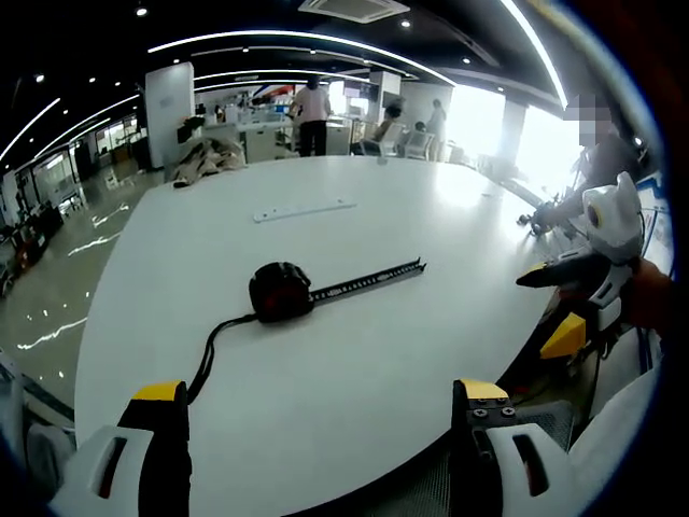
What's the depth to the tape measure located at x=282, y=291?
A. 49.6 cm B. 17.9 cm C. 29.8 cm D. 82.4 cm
C
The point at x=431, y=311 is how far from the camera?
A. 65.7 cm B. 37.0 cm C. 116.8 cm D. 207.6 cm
B
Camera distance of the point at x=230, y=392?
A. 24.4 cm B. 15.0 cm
A
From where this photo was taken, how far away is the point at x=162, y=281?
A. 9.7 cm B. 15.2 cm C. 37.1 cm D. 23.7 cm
C
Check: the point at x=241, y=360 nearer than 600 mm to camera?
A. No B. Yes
B
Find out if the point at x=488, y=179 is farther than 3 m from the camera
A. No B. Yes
A
